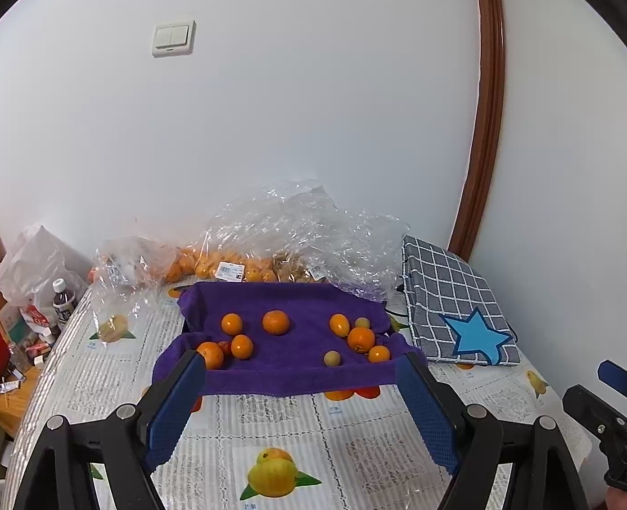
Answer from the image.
Give a pixel on a small bottle, and its distance along the optical axis in meters.
(64, 301), 0.391 m

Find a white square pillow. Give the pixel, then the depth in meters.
I can't see the white square pillow here.

Can you tell how far the white price sticker @ (229, 271) is from the camera? Answer in a sentence.
The distance from the camera to the white price sticker @ (229, 271) is 0.542 m.

